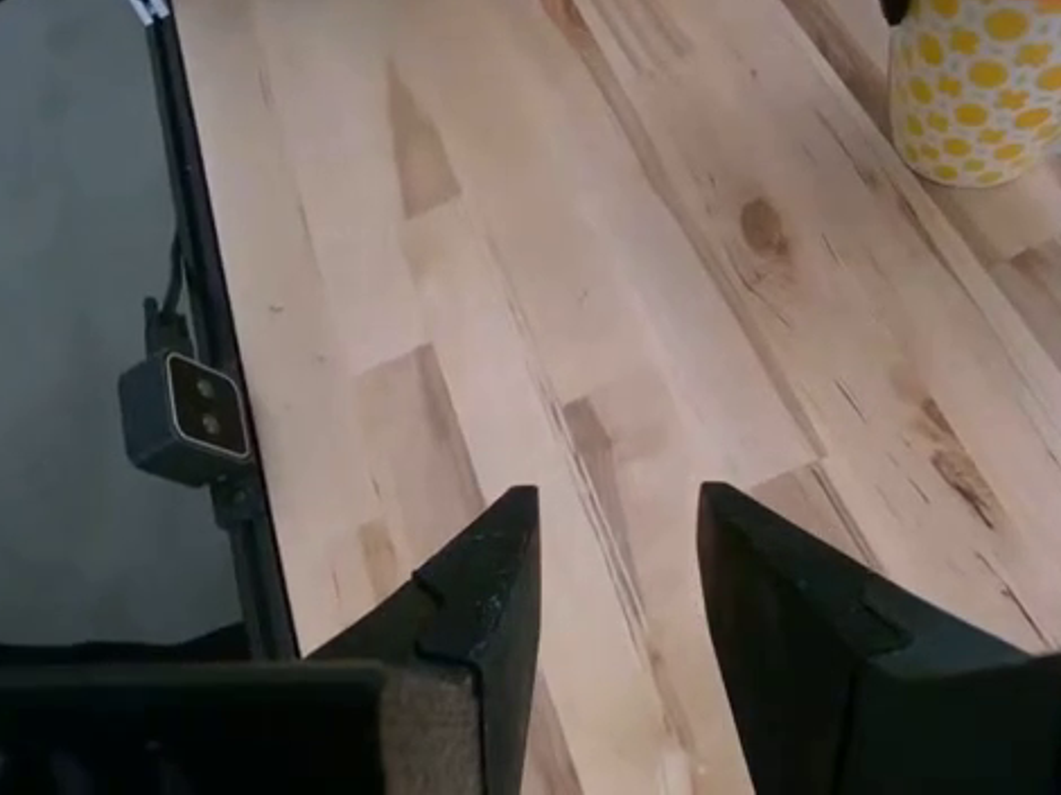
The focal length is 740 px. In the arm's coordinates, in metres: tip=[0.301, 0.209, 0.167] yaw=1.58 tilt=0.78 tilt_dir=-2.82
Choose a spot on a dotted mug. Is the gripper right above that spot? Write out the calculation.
Dotted mug: pixel (1010, 50)
Spot straight below the gripper: (729, 615)
Gap right in the picture ≈ 0.105 m
Gap up in the picture ≈ 0.158 m
Picture right, in the arm's axes = (cos(yaw), sin(yaw)) = (cos(1.58), sin(1.58)) = (-0.009, 1.000)
Picture up, in the arm's axes = (-sin(yaw), cos(yaw)) = (-1.000, -0.009)
Move = gap right × picture right + gap up × picture up = 0.105 × (-0.009, 1.000) + 0.158 × (-1.000, -0.009) = (-0.159, 0.104) m
Goal = tip + move = (0.301, 0.209) + (-0.159, 0.104) = (0.142, 0.313) m
Distance to move = √((-0.159)² + 0.104²) = 0.190 m
Lined up (within 0.02 m)? 0.190 ≥ 0.02, so no
